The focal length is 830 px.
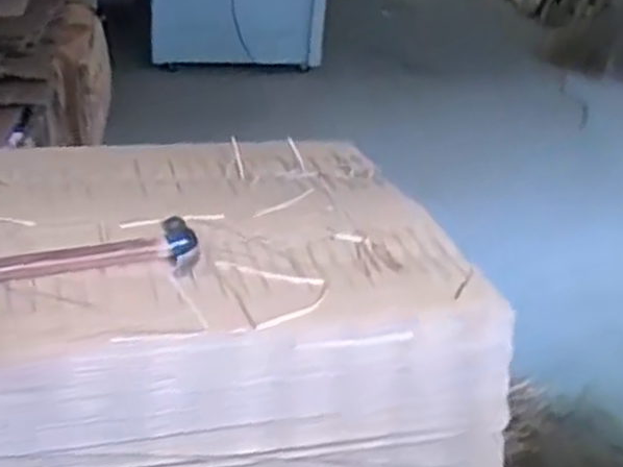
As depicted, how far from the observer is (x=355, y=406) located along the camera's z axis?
2.665 feet

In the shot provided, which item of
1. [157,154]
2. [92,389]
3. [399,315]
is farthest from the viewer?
[157,154]

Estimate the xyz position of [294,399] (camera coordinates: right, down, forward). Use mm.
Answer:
(-15, 155, 792)

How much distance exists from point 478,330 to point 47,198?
1.601 feet

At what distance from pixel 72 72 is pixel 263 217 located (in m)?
1.875

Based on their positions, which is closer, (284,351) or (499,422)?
(284,351)

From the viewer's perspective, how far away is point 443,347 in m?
0.820

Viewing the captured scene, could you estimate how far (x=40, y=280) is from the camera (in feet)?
2.604

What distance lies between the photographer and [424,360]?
81.4 centimetres

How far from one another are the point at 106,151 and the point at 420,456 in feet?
1.727

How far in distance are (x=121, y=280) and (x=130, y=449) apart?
0.512ft

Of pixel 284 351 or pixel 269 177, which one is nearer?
pixel 284 351

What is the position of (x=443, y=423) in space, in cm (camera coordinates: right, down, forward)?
(13.2, 18.9, 84.0)

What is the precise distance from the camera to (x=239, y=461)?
2.616 feet

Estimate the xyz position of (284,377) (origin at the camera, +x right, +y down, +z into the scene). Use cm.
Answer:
(-2.4, 13.3, 78.0)

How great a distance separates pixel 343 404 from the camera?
2.652ft

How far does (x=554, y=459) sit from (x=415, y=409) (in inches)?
43.18

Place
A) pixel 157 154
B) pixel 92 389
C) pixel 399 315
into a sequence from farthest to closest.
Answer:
pixel 157 154, pixel 399 315, pixel 92 389

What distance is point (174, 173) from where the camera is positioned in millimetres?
1062

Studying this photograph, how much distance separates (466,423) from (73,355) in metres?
0.391

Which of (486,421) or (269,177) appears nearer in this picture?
(486,421)

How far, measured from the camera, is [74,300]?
0.771m

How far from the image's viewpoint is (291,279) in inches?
33.49
